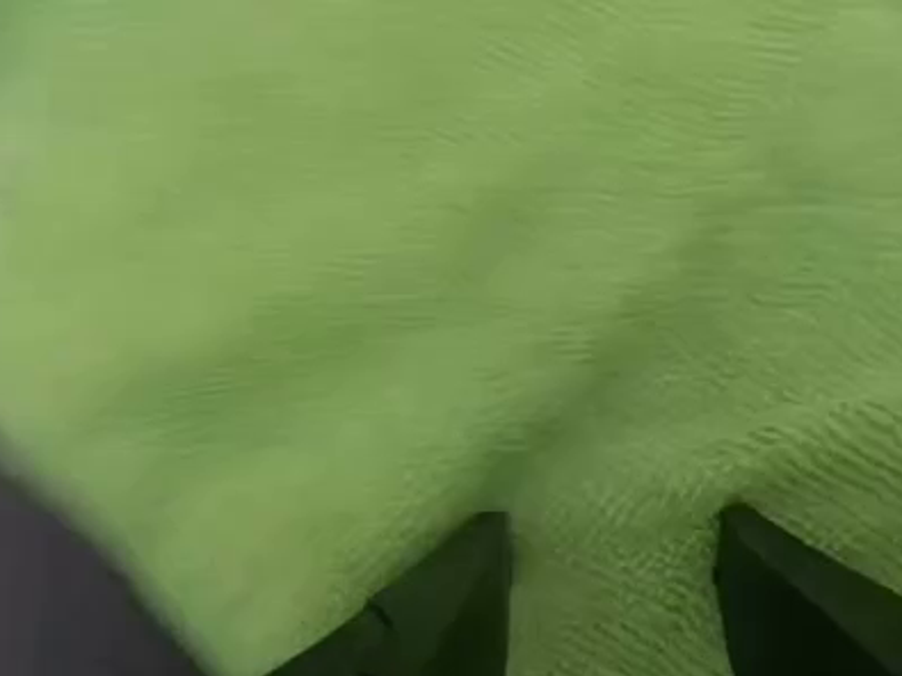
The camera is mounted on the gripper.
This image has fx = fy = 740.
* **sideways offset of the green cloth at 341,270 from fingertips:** left by 43 millimetres
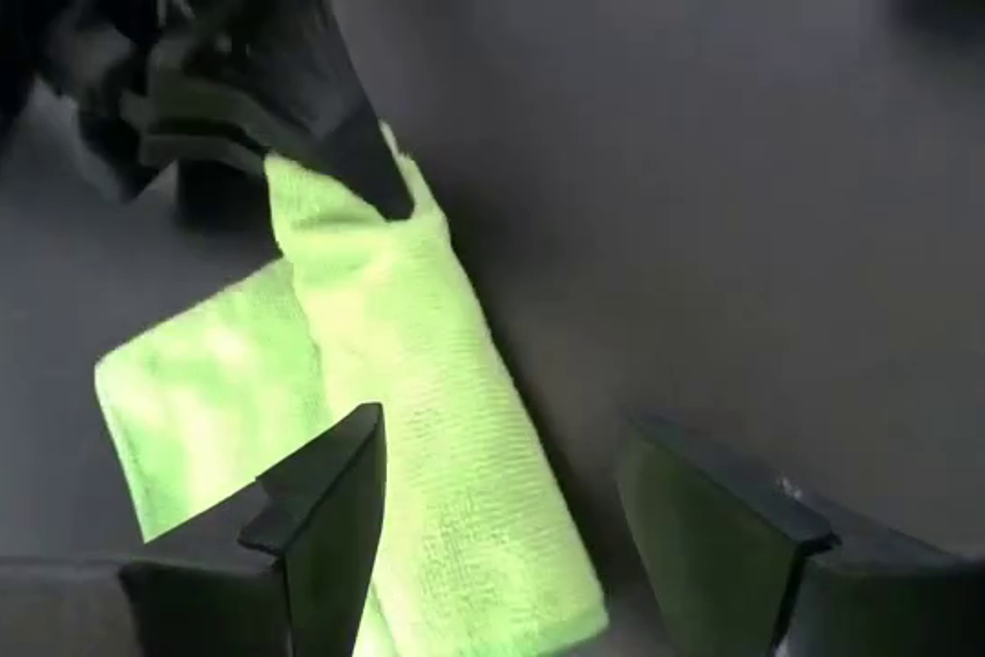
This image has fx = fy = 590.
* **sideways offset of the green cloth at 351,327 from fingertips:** left by 44 millimetres
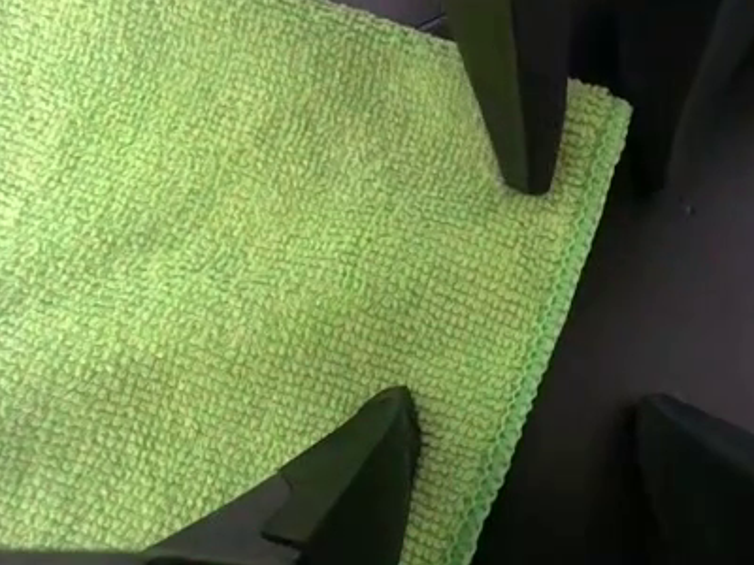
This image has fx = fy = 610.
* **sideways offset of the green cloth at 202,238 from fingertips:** left by 64 millimetres
